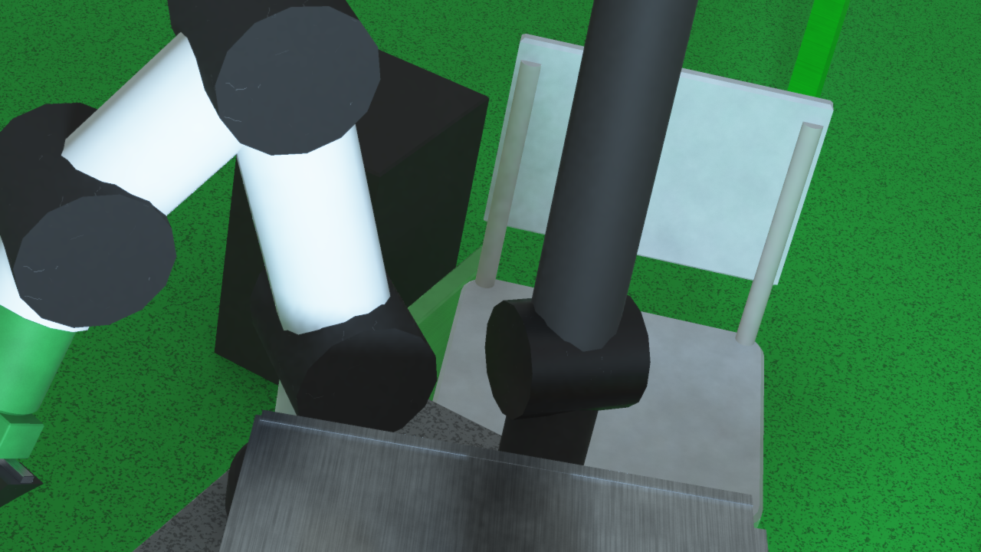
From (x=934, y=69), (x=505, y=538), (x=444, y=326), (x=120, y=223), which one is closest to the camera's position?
(x=505, y=538)

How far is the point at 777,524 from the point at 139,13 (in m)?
1.915

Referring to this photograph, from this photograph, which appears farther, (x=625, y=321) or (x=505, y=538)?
(x=625, y=321)

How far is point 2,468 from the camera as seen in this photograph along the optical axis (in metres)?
1.270

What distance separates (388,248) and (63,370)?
1.915ft

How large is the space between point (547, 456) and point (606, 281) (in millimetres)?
161

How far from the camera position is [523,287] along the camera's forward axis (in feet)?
8.589

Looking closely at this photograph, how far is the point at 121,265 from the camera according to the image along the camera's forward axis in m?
1.228

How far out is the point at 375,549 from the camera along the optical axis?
3.388ft

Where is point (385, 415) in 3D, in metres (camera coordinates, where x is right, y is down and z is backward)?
(-0.077, 0.103, -1.351)

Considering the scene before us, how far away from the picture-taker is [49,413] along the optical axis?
9.561ft

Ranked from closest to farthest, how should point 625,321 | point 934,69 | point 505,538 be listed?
point 505,538 → point 625,321 → point 934,69

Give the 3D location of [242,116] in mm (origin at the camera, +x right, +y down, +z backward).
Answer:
(-156, -100, -1148)

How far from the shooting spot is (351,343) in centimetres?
129.6

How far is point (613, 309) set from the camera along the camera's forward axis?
1.312 m

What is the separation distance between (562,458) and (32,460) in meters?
1.634

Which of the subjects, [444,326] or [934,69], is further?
[934,69]

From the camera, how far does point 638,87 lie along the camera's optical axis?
120.7 cm

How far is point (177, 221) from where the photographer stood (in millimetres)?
3419

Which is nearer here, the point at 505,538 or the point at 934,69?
the point at 505,538

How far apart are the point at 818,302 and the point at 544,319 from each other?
2.334 m

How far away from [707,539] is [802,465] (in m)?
2.100

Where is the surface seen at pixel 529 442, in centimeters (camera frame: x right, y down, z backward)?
(2.9, 12.5, -137.4)
